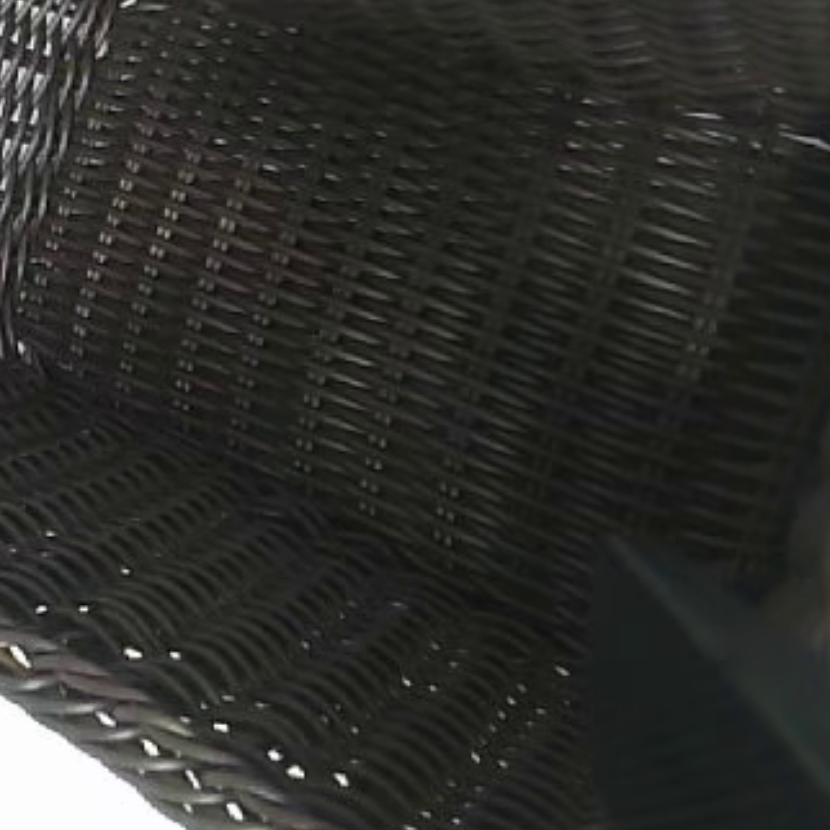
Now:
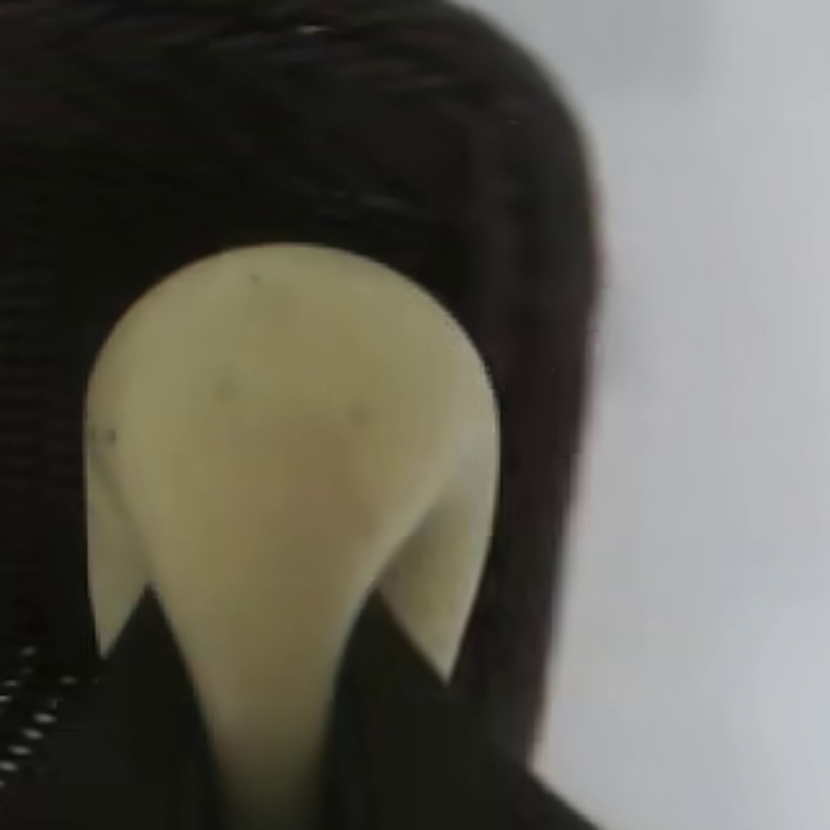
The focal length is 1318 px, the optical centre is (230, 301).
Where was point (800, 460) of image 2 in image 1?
out of view
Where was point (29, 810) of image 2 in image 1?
on the gripper
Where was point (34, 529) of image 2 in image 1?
[363, 441]
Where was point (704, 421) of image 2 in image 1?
out of view
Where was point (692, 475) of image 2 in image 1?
out of view
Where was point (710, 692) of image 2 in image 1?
out of view
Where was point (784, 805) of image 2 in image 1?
out of view
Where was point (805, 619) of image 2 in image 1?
out of view
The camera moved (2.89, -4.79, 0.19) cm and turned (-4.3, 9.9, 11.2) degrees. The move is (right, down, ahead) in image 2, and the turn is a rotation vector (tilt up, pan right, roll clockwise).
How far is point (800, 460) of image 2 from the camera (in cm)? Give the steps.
In image 1: out of view, so can't triangulate
Depth by eye ~ 27.3 cm
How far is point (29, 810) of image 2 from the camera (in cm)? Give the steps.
In image 1: it moves with the camera, so can't triangulate
Depth by eye ~ 7.7 cm
